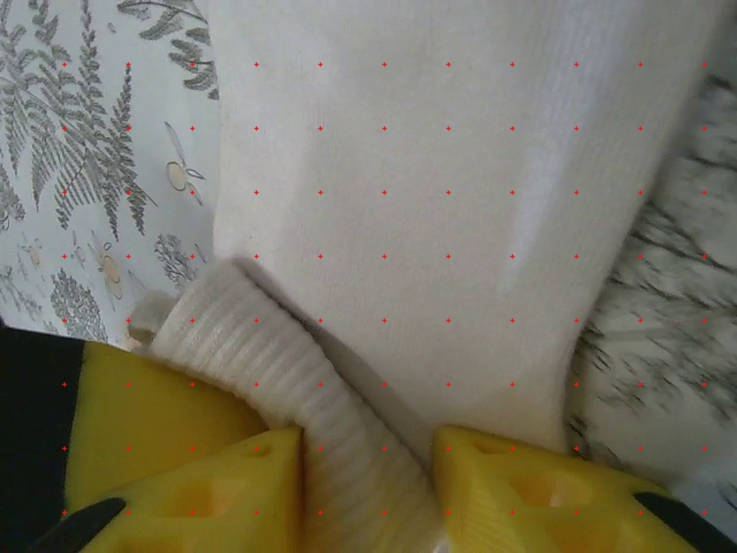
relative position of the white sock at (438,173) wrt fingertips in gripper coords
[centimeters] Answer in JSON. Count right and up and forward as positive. {"right_cm": 1.0, "up_cm": 5.6, "forward_cm": 0.3}
